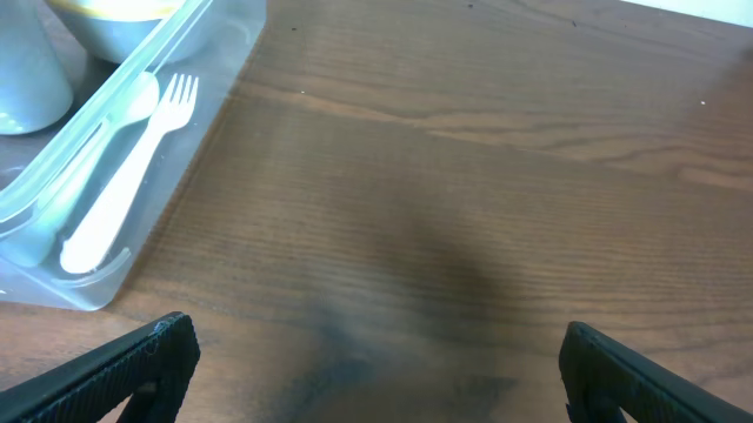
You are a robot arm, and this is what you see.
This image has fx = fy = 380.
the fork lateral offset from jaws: 152 millimeters to the left
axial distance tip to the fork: 136 millimeters
